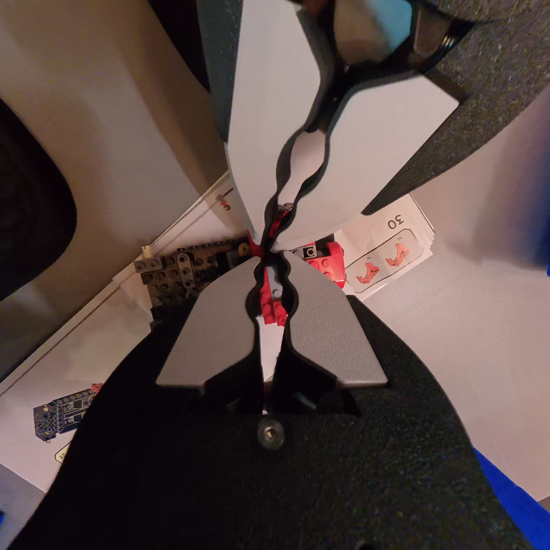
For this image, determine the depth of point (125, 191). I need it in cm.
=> 15.0 centimeters
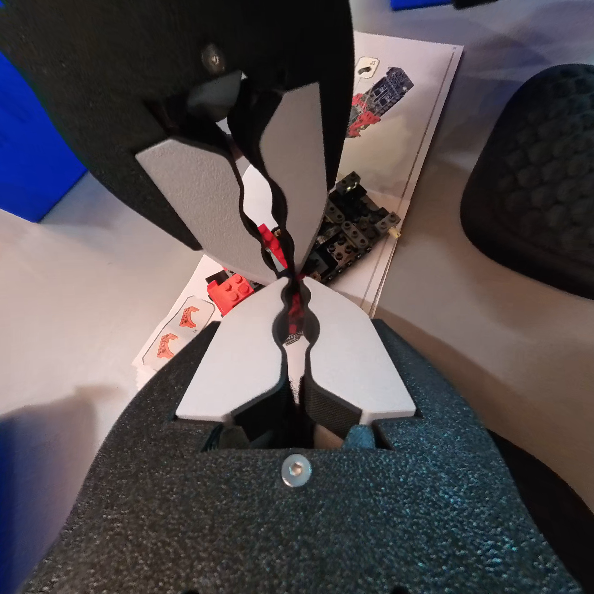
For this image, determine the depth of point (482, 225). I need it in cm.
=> 16.4 centimeters
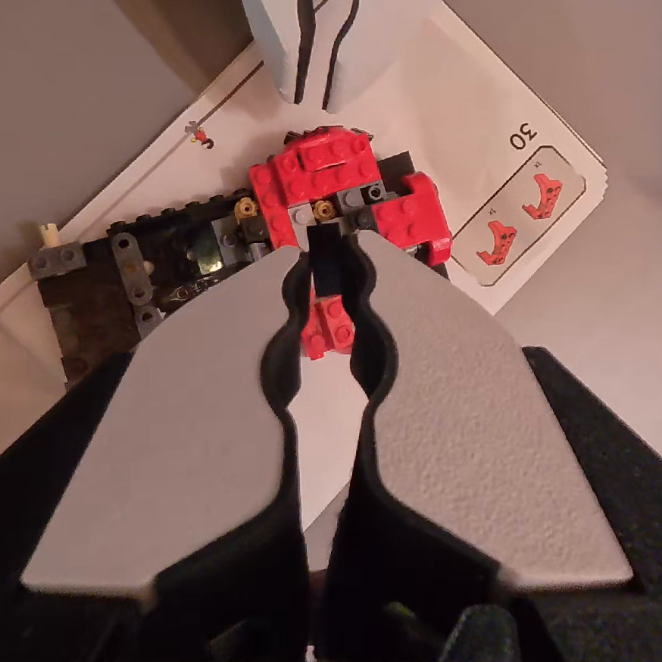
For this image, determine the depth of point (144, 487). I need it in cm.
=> 7.5 centimeters
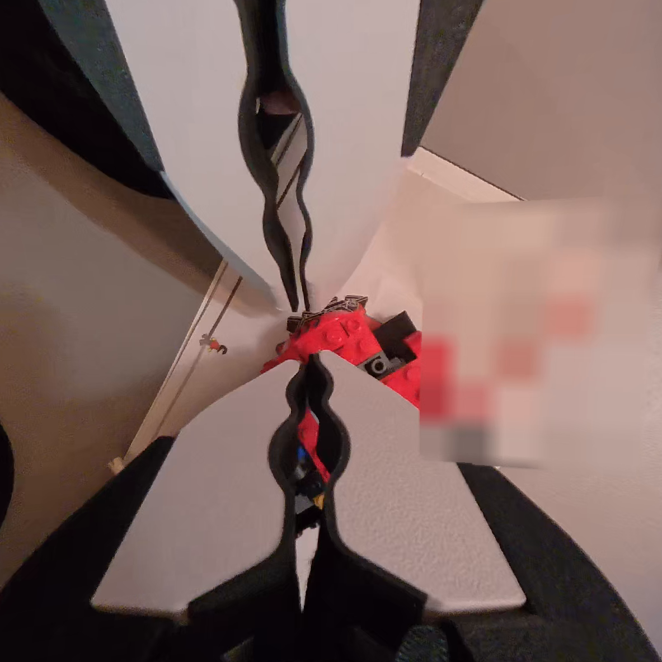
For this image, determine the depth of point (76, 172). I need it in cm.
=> 18.1 centimeters
